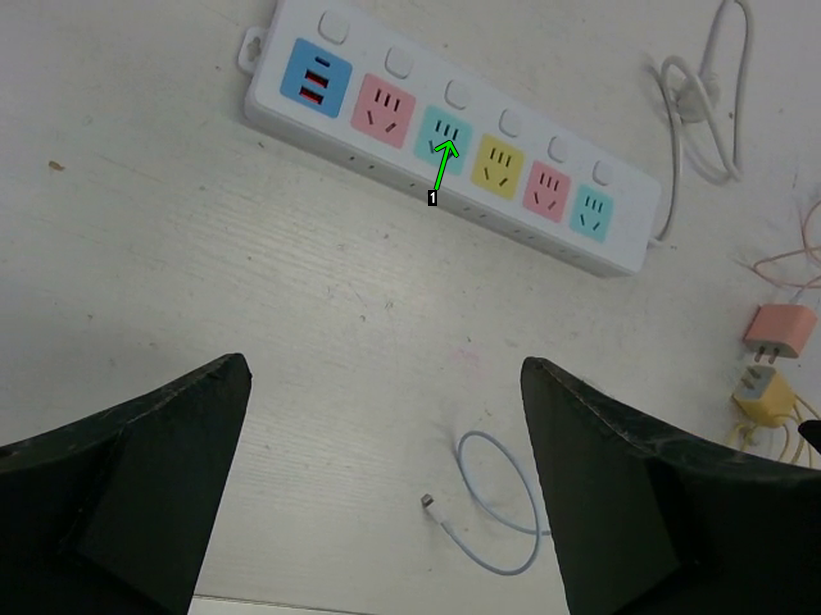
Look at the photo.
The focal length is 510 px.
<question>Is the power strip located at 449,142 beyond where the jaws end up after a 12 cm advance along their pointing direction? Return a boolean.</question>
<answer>true</answer>
